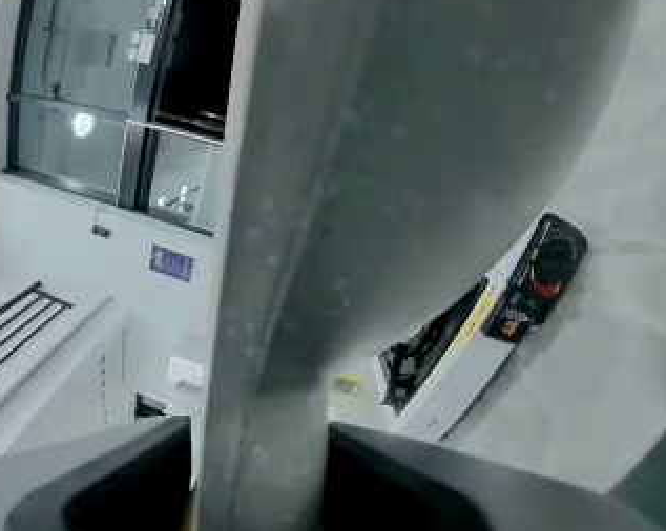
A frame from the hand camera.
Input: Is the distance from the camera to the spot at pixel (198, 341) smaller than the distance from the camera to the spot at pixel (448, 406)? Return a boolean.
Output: false
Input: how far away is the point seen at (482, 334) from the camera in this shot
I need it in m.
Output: 0.34 meters
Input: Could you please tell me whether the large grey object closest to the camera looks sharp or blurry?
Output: Rather soft and blurry
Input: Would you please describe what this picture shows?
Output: A large grey object fills the middle of the view between dark gripper fingers, with a black handheld device with a dial and an open white box on a pale surface to the right, and a white wall with dark-framed windows to the left.
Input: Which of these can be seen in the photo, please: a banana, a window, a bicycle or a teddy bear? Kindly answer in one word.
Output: Window
